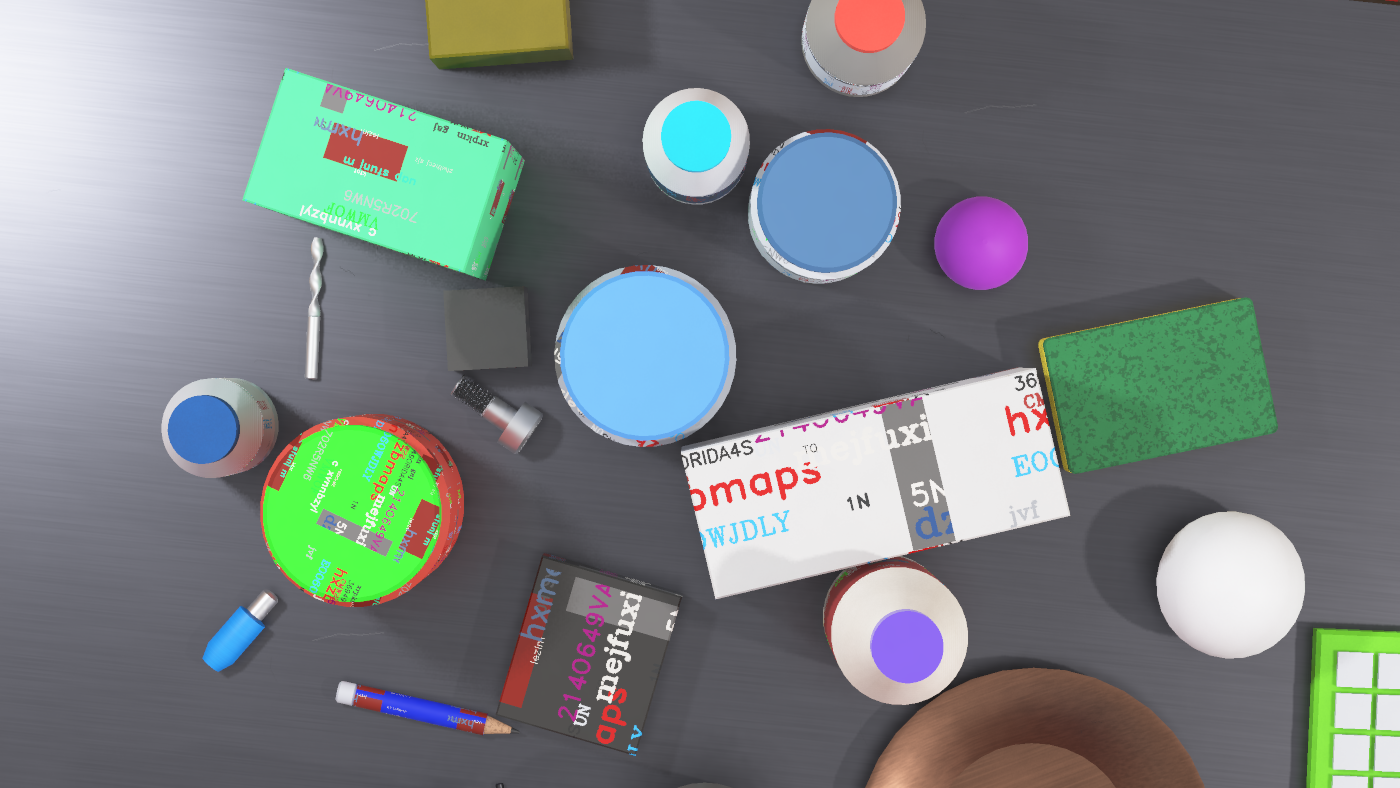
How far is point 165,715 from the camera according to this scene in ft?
5.468

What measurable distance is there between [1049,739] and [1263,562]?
137 millimetres

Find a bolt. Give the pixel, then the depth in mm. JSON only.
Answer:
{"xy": [500, 414], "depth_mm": 1648}

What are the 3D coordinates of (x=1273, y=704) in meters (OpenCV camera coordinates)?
(0.266, 0.144, 1.667)

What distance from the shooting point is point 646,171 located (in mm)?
1664

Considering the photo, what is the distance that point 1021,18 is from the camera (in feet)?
5.458

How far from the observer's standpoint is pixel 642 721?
1.641m

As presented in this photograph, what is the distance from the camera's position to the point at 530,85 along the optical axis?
1664 mm

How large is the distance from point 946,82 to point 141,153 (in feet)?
1.227

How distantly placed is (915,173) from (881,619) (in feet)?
0.845

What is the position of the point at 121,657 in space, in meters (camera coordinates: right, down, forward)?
(-0.268, 0.122, 1.666)

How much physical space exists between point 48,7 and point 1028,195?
462 millimetres

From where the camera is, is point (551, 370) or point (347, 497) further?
point (551, 370)

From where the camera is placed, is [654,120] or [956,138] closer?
[654,120]

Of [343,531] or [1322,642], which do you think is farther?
[1322,642]

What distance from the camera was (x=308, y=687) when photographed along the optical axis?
1.667 metres

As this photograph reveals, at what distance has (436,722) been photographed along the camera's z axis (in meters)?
1.658

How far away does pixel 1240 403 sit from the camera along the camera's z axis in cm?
163.6
